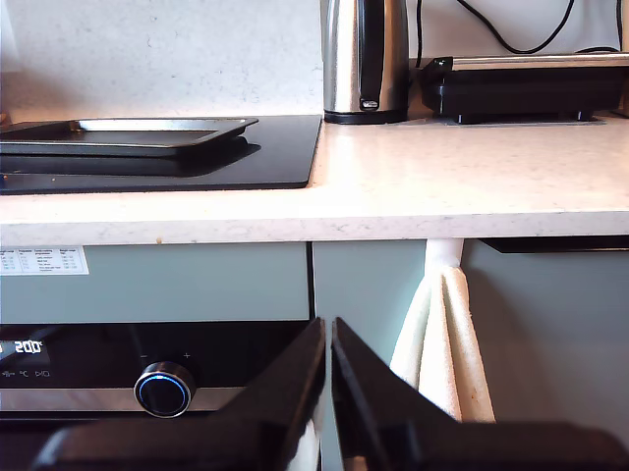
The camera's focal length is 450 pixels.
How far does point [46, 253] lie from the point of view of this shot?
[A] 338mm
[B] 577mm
[A]
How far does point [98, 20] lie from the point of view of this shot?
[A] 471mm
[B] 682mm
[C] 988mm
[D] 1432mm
[C]
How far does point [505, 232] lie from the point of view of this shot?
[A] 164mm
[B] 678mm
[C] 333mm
[C]
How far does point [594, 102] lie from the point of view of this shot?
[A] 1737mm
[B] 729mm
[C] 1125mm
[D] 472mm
[B]
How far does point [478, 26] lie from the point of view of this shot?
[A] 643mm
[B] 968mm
[B]
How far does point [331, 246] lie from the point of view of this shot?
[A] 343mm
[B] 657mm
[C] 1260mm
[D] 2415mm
[A]
